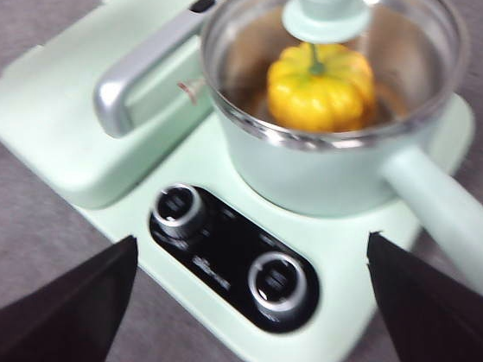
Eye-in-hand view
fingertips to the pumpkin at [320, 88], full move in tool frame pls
Right 1.9 inches / up 0.6 inches / forward 6.5 inches

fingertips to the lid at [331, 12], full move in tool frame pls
Right 1.7 inches / up 2.6 inches / forward 4.6 inches

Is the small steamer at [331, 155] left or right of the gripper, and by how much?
Right 1.6 inches

